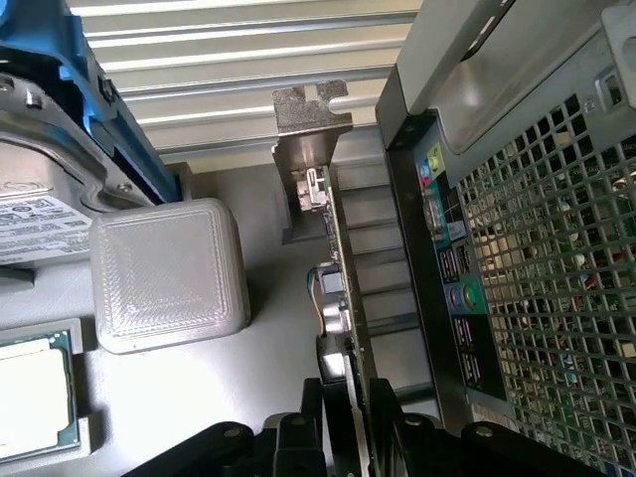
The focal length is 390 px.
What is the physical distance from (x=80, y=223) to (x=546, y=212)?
0.164 metres

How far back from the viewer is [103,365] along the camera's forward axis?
0.199 m

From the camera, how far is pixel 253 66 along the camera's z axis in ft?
0.816

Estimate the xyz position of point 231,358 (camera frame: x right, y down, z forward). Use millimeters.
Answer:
(-46, 61, 206)

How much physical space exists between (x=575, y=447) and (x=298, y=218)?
0.524ft

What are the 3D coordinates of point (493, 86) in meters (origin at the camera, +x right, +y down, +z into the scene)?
(0.079, -0.070, 0.175)

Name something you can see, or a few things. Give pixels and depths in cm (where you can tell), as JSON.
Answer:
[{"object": "gpu", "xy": [339, 288]}, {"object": "silver bracket", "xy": [309, 110]}, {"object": "computer case", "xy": [517, 248], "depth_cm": 14.5}]

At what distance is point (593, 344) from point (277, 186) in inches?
6.58

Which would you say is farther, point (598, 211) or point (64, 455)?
point (64, 455)

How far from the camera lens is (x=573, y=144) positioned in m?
0.111

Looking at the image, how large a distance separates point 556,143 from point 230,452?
12.4 cm

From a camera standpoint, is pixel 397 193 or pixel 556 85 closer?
pixel 556 85

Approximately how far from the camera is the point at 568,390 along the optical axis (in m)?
0.129

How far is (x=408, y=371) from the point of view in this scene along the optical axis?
216 mm

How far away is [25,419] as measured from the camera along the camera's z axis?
0.179 meters

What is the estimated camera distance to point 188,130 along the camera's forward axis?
237mm

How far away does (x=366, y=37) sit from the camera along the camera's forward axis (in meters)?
0.260

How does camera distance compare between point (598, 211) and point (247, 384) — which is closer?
point (598, 211)
